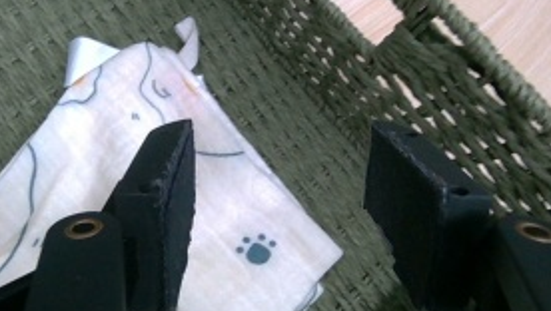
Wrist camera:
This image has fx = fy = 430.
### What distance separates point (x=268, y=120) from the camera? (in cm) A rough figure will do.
roughly 24 centimetres

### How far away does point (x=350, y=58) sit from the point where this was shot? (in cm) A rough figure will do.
roughly 20 centimetres

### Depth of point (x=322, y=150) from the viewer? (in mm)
roughly 243 millimetres

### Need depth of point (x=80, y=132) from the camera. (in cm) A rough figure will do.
roughly 20 centimetres

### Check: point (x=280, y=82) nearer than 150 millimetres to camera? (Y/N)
N

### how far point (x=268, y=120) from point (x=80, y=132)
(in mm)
roughly 97 millimetres

